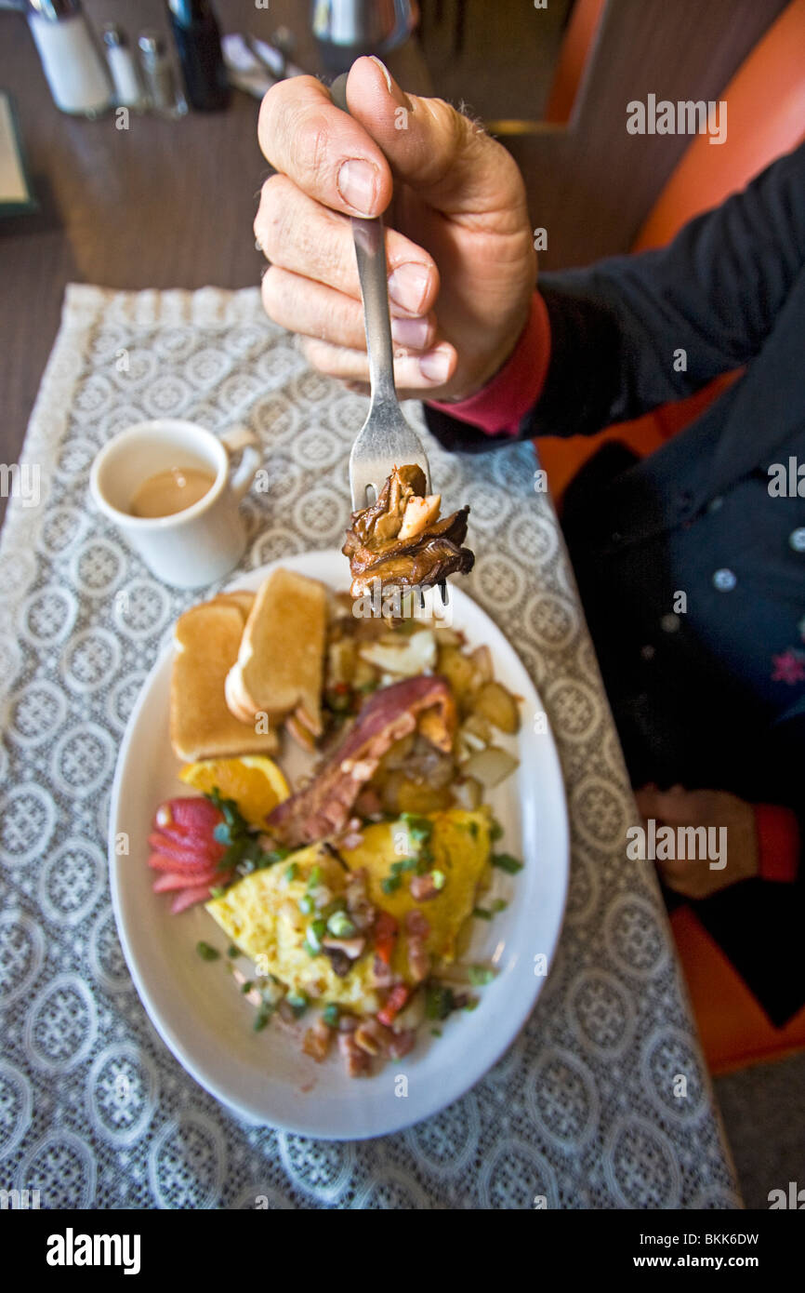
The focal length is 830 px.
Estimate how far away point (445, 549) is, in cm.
31.2
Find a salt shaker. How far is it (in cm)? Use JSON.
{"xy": [159, 76], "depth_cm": 66.7}
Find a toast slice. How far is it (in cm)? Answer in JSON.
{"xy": [282, 652], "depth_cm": 44.0}
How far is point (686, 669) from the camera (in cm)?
52.3
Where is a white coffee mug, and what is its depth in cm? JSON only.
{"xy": [199, 523], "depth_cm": 43.9}
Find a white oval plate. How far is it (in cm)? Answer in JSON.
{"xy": [212, 990], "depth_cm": 39.8}
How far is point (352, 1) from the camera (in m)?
0.677
